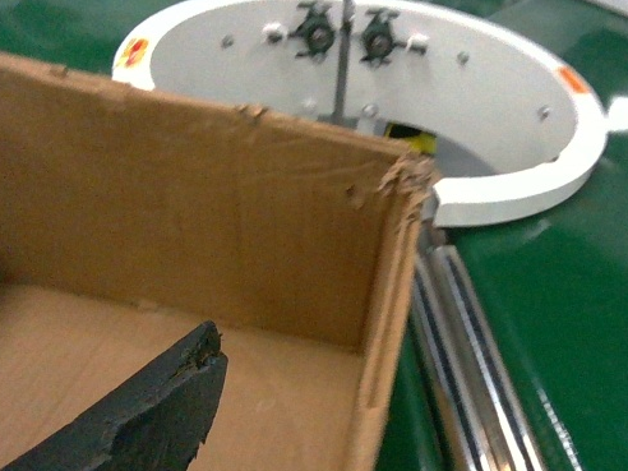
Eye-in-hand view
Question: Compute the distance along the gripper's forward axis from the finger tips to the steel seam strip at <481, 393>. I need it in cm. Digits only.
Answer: 20

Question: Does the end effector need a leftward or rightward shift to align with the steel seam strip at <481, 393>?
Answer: right

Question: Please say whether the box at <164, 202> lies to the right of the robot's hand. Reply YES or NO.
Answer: NO

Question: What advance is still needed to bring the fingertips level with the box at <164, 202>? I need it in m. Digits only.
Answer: 0.20

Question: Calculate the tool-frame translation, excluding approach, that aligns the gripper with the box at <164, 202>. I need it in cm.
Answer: left by 15 / down by 7

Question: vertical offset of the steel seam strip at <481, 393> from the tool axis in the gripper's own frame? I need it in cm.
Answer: down by 24

